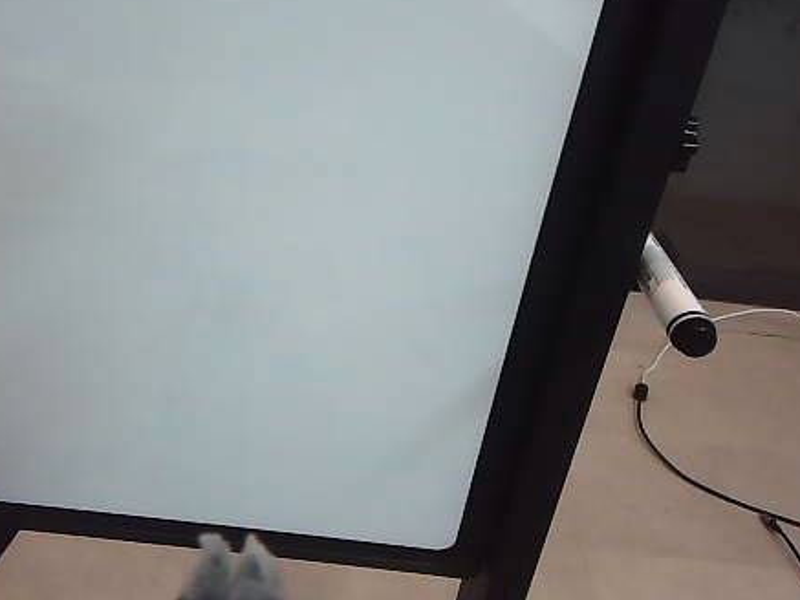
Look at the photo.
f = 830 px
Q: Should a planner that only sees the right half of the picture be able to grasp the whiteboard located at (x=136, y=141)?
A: No.
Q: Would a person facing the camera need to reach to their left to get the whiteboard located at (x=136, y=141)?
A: No.
